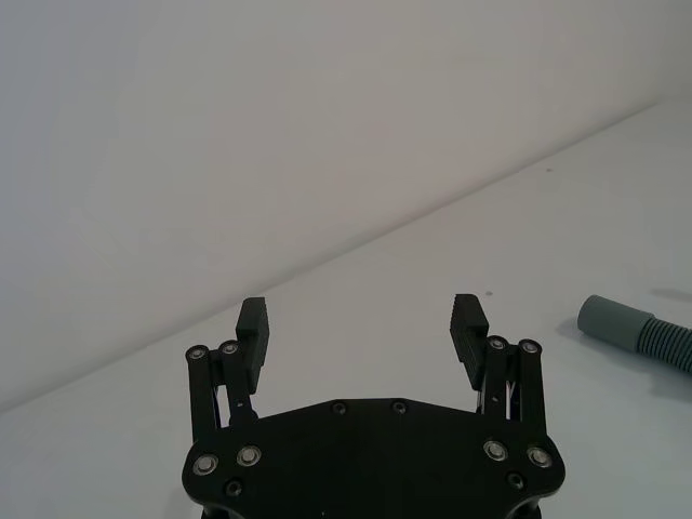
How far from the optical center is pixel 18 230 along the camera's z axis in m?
0.346

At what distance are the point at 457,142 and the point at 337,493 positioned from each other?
47.8 centimetres

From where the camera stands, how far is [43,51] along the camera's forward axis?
304mm

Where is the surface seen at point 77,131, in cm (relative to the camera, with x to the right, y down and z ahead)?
(-21.2, -10.3, 33.4)

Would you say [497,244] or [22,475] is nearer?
[22,475]

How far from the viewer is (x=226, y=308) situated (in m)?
0.465

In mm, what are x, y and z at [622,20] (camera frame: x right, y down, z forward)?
(358, -311, 545)

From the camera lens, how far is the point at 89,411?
0.367 m

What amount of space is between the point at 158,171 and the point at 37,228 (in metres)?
0.108

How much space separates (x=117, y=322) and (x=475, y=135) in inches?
17.82

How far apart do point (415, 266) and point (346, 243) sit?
0.097 meters

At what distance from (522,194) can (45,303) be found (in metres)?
0.516

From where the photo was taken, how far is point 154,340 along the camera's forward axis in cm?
43.8

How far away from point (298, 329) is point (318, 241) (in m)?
0.119

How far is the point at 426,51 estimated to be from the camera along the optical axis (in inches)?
17.38

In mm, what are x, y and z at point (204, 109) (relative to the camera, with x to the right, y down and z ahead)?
(-123, -132, 370)

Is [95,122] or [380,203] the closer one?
[95,122]

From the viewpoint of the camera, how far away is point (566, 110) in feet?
1.874

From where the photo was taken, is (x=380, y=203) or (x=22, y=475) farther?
(x=380, y=203)

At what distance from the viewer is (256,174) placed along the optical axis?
41.8 centimetres

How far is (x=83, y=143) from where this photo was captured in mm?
340
